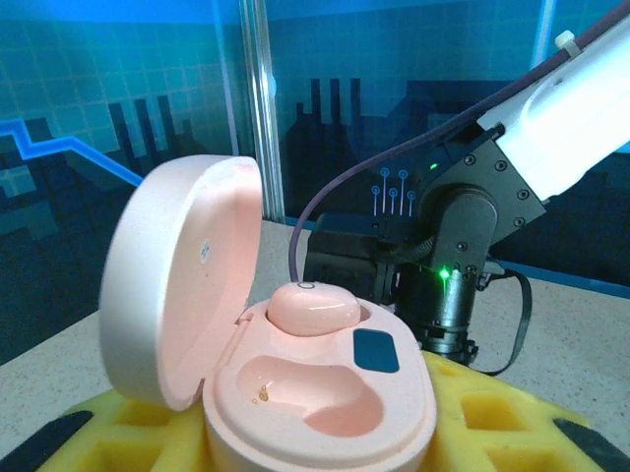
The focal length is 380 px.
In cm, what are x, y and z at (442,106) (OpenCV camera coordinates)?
(21.2, -21.4, 63.5)

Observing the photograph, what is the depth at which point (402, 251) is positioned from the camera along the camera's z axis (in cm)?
25.4

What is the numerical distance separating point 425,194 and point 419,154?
48.6 cm

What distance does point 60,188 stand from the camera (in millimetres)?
524

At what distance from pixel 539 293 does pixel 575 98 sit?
45.6 cm

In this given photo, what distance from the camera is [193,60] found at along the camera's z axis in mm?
666

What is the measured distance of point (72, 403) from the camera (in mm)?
436

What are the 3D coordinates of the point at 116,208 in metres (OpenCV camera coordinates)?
(-0.312, -0.042, 0.599)

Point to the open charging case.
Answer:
(325, 433)

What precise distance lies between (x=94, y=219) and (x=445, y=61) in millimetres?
596

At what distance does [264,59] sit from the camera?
2.496ft

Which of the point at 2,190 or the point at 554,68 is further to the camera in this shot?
the point at 2,190

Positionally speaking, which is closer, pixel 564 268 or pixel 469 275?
pixel 469 275

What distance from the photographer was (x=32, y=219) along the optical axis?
50.3cm

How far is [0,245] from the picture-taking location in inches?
18.78

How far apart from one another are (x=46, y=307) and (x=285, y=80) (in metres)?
0.57

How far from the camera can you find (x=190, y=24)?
64.7cm
